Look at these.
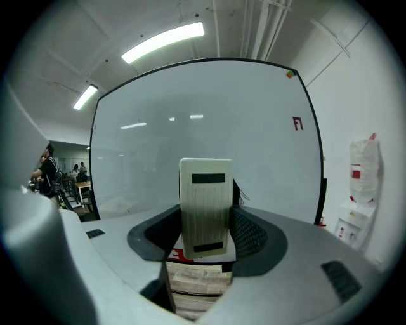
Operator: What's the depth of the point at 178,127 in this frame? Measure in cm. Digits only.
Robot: 32.2
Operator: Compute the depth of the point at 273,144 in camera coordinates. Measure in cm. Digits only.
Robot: 29.3
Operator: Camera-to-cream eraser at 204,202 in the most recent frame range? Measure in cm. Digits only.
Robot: 9.4
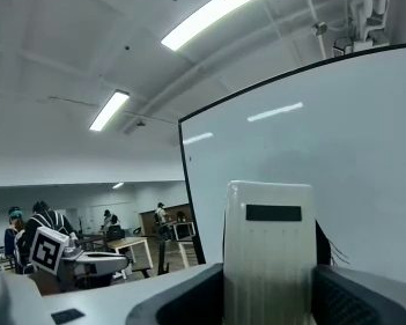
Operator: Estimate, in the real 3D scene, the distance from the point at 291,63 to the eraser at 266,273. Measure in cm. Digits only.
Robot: 369.8
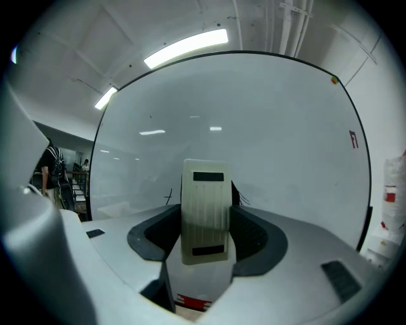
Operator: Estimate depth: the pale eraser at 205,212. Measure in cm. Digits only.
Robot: 9.2
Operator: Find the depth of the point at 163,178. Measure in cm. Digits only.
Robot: 20.4
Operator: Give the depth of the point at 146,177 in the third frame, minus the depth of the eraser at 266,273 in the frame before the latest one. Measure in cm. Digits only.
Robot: 13.5
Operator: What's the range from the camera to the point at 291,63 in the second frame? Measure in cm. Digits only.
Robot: 280.4
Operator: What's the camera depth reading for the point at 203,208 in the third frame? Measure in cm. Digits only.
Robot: 9.3
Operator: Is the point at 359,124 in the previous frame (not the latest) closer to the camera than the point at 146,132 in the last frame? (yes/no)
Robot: no
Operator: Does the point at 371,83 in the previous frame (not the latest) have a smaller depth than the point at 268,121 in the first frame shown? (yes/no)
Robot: no
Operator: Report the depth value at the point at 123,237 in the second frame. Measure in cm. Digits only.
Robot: 487.2
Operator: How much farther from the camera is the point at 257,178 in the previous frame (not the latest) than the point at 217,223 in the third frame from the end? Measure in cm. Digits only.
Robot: 55.8
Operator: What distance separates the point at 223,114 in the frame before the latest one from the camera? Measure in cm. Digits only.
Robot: 78.3
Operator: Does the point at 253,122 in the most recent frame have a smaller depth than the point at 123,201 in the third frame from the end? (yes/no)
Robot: yes
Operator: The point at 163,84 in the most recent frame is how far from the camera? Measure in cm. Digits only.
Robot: 26.5
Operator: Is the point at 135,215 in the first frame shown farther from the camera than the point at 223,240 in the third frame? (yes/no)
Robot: yes
